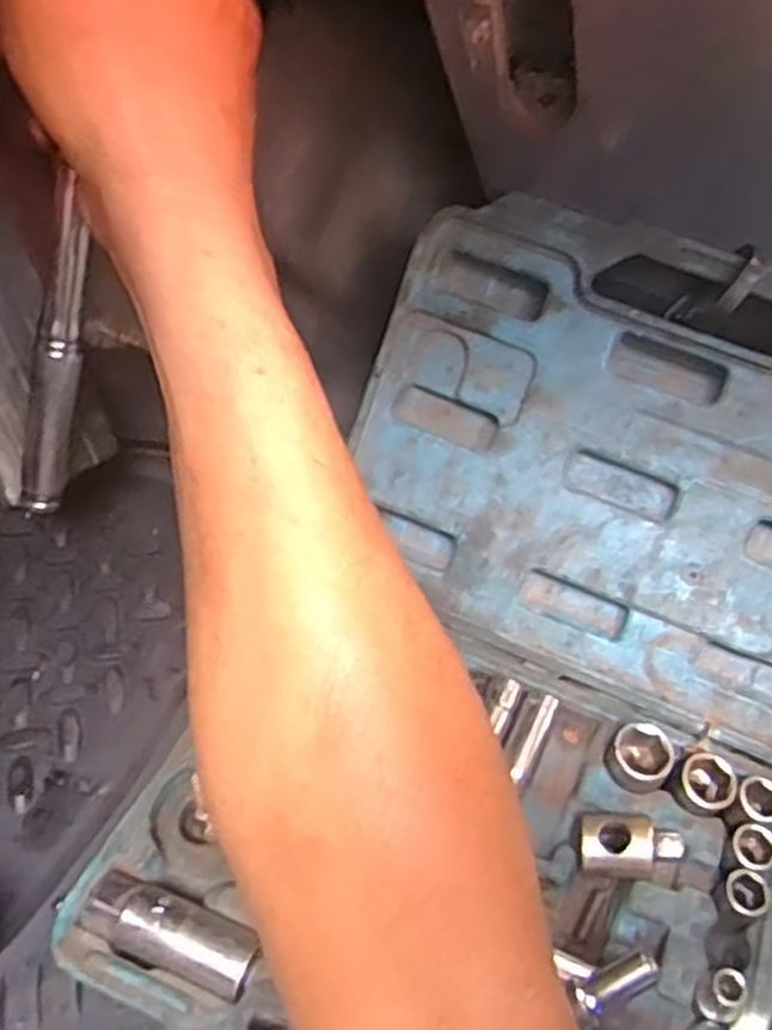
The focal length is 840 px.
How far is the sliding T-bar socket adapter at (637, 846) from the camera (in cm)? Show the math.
Edges: (576, 841), (686, 850)
Actual size ≈ 4.3 cm
Size in the image = √((686 − 576)² + (850 − 841)²) = 110 px
Depth = focal length × actual size ÷ size in the image = 840 × 4.3 ÷ 110 = 32.8 cm
